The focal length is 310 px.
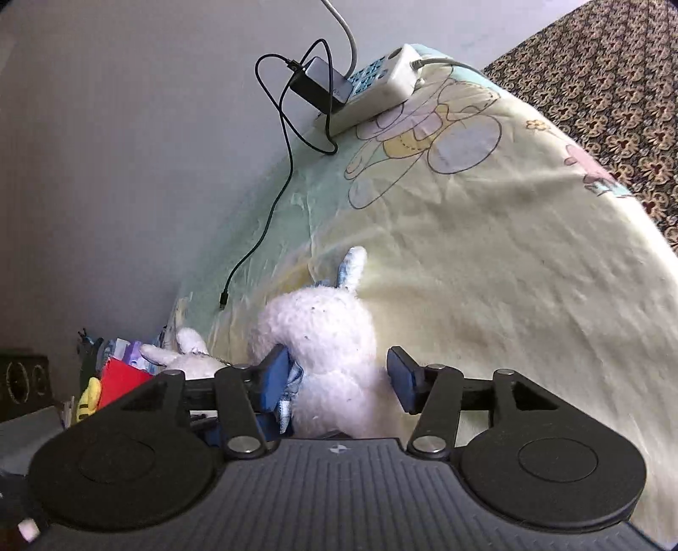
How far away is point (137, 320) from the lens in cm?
87.7

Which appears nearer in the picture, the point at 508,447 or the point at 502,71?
the point at 508,447

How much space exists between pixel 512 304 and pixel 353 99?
1.001ft

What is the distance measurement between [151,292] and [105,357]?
0.935 ft

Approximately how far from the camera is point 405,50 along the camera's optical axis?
11.81 inches

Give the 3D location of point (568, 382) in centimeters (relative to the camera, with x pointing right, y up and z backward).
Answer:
(9.4, -4.5, -9.9)

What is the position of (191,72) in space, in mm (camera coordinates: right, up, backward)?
(-251, 340, -408)

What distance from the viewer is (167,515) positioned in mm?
33

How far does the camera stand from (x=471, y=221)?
0.586 ft

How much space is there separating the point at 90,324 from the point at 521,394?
1259 mm

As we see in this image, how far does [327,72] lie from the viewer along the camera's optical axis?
324 mm

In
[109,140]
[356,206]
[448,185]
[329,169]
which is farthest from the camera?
[109,140]

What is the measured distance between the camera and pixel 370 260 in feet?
0.765

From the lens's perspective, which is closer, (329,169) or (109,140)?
(329,169)

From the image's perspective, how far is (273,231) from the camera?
407mm

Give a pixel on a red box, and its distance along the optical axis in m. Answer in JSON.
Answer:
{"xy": [122, 379], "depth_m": 0.267}

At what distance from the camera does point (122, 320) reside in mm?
871

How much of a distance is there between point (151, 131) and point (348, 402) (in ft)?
1.949
